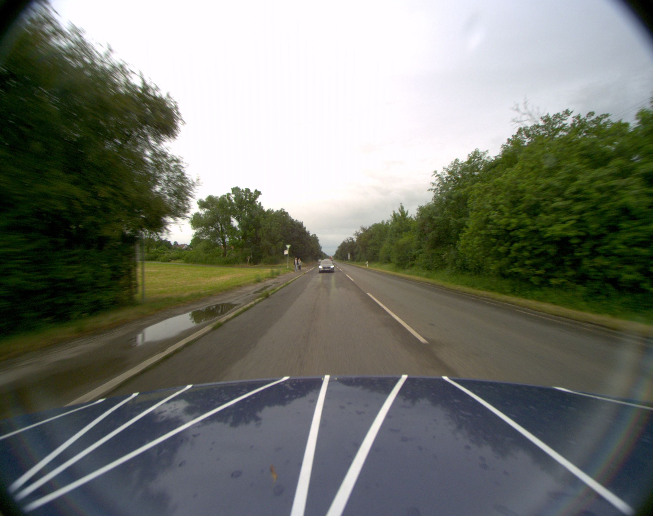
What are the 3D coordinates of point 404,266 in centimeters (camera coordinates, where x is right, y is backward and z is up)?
(998, -2959, -84)

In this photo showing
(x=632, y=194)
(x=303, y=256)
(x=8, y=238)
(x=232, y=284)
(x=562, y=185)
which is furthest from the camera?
(x=303, y=256)

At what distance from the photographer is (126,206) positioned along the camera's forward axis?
20.3 ft

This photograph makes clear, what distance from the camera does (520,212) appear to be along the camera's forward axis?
887cm

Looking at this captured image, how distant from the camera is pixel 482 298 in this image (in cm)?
899

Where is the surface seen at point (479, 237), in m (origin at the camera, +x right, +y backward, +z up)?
(7.22, -10.90, 1.10)

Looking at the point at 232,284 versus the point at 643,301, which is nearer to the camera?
the point at 643,301

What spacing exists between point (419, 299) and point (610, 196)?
6.66 meters

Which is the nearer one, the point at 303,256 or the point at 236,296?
the point at 236,296

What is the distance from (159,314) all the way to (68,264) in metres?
2.39

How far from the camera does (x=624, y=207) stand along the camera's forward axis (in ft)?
21.2

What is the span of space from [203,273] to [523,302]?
26.3 metres

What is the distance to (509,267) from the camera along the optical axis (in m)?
10.2

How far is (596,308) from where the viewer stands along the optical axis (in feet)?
24.5

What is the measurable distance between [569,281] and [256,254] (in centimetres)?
4390

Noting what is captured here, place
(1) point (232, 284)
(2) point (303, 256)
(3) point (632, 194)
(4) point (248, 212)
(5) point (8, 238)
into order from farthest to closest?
(2) point (303, 256)
(4) point (248, 212)
(1) point (232, 284)
(3) point (632, 194)
(5) point (8, 238)

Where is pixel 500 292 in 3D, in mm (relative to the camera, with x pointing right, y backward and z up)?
(8118, -10774, -1487)

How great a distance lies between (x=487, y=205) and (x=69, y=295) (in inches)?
561

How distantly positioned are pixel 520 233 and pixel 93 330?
13151 millimetres

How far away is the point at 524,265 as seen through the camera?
30.0 ft

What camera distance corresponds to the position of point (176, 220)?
845cm

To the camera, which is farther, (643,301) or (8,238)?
(643,301)

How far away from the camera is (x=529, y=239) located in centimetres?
847
